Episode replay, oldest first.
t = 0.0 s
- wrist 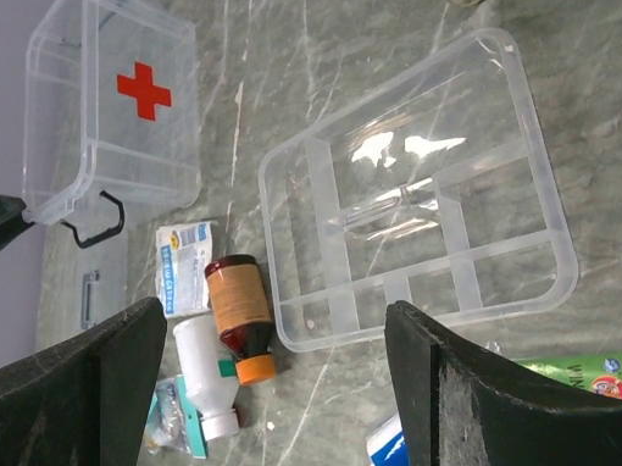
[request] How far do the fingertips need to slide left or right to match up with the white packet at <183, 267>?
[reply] left by 4.1 inches
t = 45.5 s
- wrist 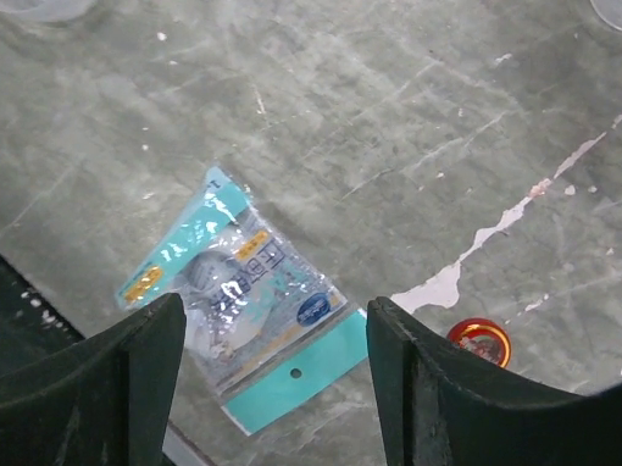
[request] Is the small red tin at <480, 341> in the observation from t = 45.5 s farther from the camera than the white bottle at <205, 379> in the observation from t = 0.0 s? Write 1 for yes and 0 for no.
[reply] 0
